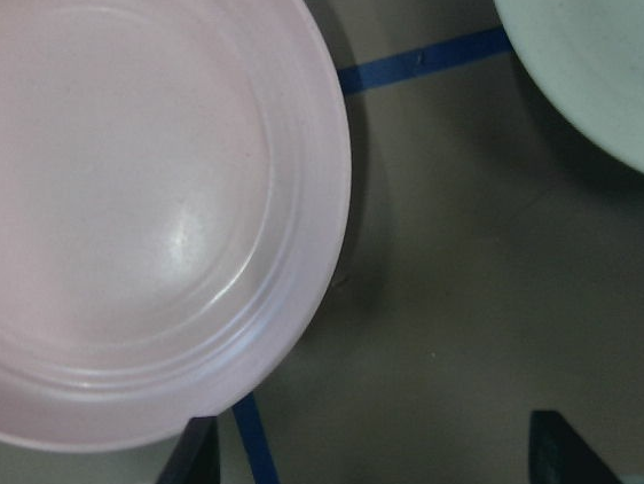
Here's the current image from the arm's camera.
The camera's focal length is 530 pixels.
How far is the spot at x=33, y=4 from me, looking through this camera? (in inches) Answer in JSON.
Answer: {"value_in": 7.8}
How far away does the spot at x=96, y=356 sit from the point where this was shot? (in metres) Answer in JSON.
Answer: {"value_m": 0.214}
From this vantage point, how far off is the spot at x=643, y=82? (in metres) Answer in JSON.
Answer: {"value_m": 0.182}
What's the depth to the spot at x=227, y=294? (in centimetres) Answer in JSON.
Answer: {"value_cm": 20.7}
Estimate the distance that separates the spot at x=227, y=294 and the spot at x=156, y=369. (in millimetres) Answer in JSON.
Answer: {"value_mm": 43}
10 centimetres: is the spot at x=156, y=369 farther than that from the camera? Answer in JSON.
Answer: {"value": true}
